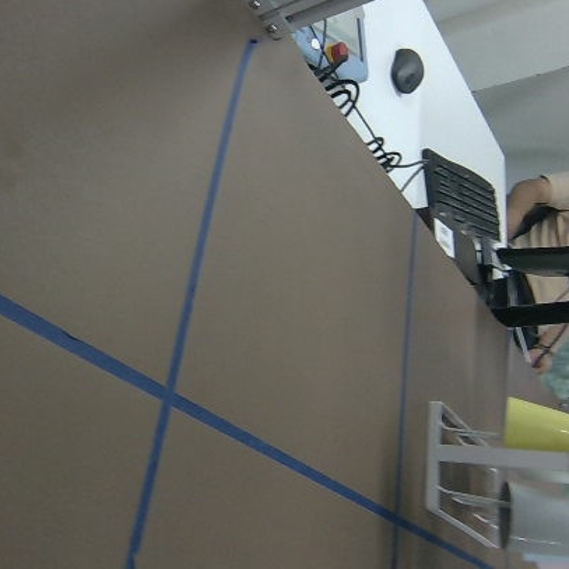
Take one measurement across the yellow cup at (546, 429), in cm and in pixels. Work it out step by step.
Actual size ≈ 5.2 cm
Edges: (545, 450), (549, 408)
Size in pixels = √((549 - 545)² + (450 - 408)²) = 42 px
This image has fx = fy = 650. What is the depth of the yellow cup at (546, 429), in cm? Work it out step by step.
Distance = focal length × actual size / size in pixels = 650 × 5.2 / 42 = 80.5 cm
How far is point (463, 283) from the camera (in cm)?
100.9
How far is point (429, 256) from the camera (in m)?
0.911
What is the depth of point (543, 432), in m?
0.751
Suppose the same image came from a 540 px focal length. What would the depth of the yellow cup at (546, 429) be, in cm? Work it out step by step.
Distance = focal length × actual size / size in pixels = 540 × 5.2 / 42 = 66.9 cm
